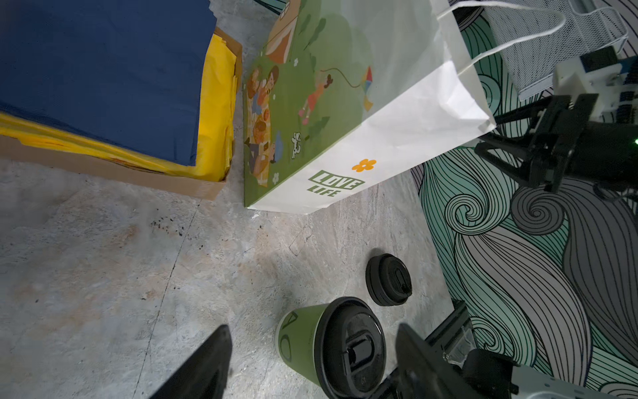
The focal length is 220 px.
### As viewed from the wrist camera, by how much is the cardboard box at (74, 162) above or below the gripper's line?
Up 0.031 m

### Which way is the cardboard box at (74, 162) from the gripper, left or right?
Left

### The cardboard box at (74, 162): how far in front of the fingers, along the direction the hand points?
About 0.131 m

